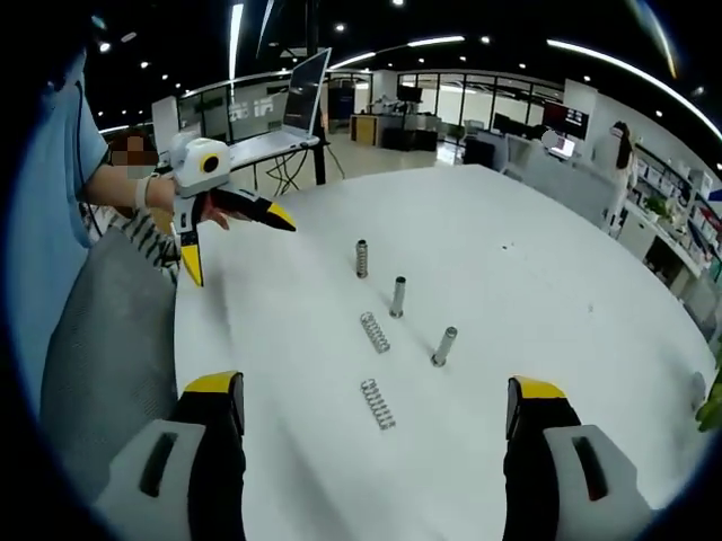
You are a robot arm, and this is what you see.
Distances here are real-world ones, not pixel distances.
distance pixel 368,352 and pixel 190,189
Around 293 mm.
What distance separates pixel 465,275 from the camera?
About 358 mm from the camera.
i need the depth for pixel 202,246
I'd say 419 mm.
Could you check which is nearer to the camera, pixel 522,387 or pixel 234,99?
The nearer one is pixel 522,387.
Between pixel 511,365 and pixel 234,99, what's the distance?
Close to 6627 mm.
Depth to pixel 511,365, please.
Pixel 511,365 sits about 235 mm away.
